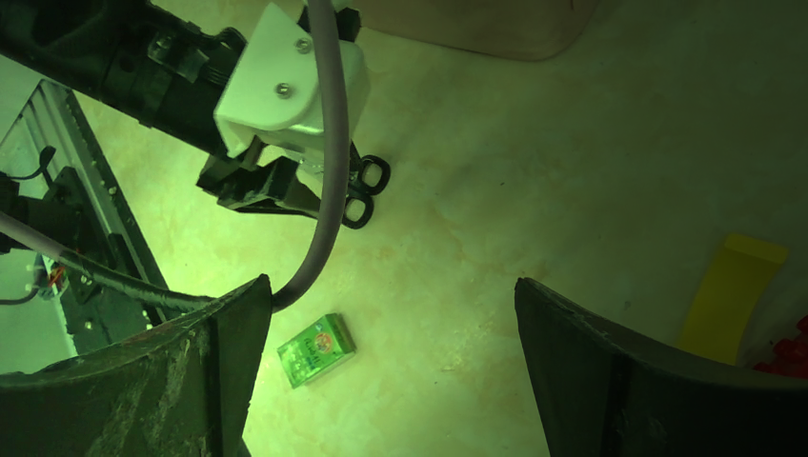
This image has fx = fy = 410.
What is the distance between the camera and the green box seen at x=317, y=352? roughly 12.4 inches
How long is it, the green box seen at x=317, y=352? roughly 2.4 inches
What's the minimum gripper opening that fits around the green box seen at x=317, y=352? roughly 1.5 inches
